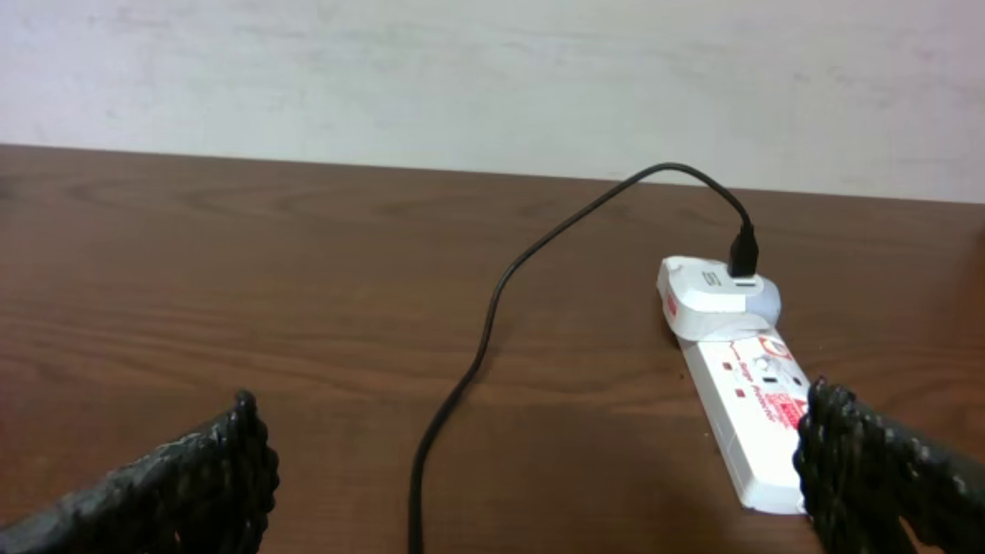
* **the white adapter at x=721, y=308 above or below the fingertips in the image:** above
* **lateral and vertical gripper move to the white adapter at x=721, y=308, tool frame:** right by 120 mm; down by 95 mm
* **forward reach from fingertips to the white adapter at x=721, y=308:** 215 mm
